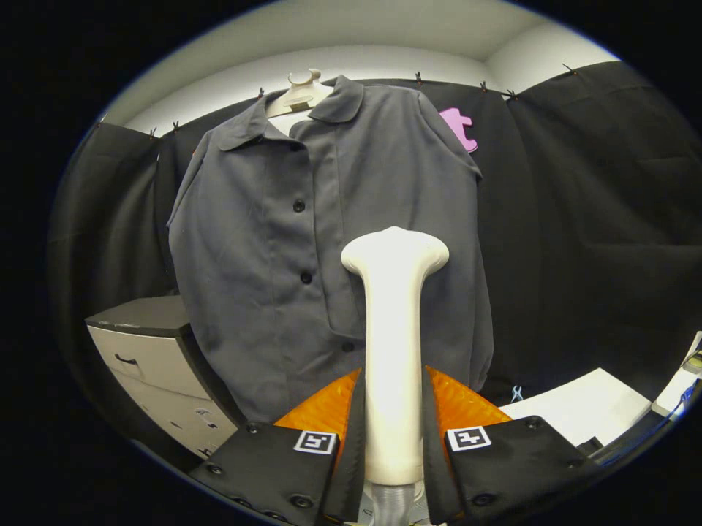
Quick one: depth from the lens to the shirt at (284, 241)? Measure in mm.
293 mm from the camera.

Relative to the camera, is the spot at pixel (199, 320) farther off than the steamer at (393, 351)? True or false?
true

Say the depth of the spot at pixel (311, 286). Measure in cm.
29.2 cm or so.

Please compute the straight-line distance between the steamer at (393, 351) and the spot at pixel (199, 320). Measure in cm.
30.2 cm or so.

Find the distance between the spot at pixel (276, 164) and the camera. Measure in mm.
About 293 mm from the camera.

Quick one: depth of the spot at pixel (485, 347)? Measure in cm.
Depth: 29.7 cm.

